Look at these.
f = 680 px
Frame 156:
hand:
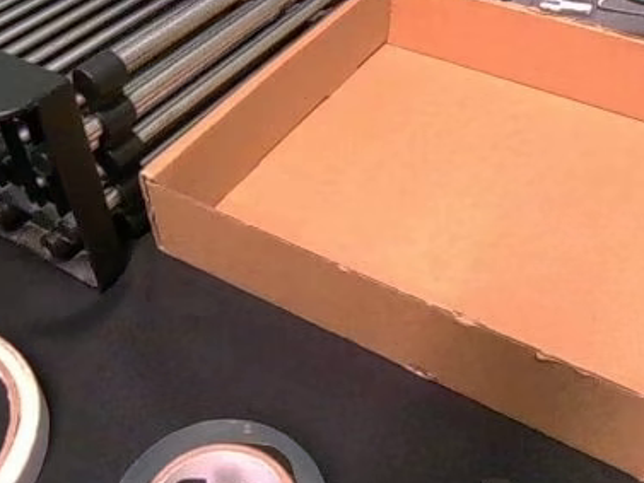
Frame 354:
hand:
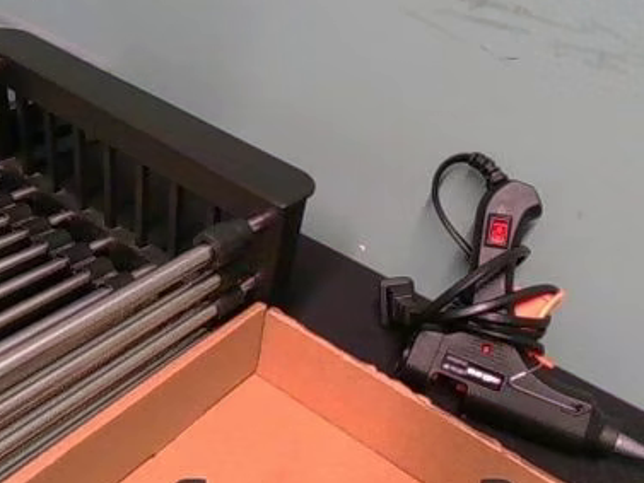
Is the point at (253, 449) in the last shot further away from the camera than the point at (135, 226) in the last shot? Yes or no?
no

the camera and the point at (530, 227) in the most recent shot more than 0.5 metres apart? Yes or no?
no

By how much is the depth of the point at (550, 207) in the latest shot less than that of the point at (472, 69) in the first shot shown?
0.057 metres

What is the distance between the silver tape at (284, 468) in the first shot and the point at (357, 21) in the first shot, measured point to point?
approximately 0.241 metres

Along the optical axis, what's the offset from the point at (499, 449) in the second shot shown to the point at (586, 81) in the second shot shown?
approximately 0.043 metres

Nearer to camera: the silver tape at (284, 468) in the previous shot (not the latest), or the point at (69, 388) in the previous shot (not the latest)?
the silver tape at (284, 468) in the previous shot (not the latest)

